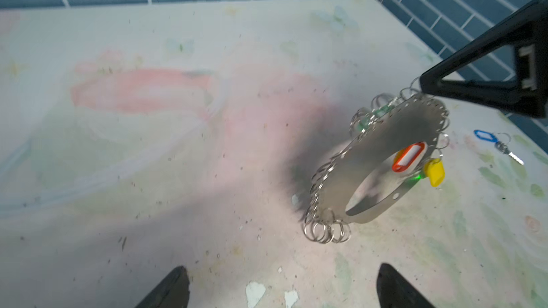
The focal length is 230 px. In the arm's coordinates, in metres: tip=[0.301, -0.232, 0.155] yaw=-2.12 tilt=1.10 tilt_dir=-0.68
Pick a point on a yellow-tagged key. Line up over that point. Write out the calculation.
Yellow-tagged key: pixel (434, 168)
Where the gripper would land: (238, 300)
Error right in the picture ≈ 0.186 m
Error up in the picture ≈ 0.106 m
Picture right, in the arm's axes = (cos(yaw), sin(yaw)) = (cos(-2.12), sin(-2.12)) = (-0.522, -0.853)
Picture up, in the arm's axes = (-sin(yaw), cos(yaw)) = (0.853, -0.522)
Move = error right · picture right + error up · picture up = 0.186 · (-0.522, -0.853) + 0.106 · (0.853, -0.522) = (-0.007, -0.214) m
Target = tip + move = (0.301, -0.232) + (-0.007, -0.214) = (0.294, -0.446) m
Distance to move = √((-0.007)² + (-0.214)²) = 0.214 m
Lined up already (within 0.02 m)? 0.214 ≥ 0.02, so no
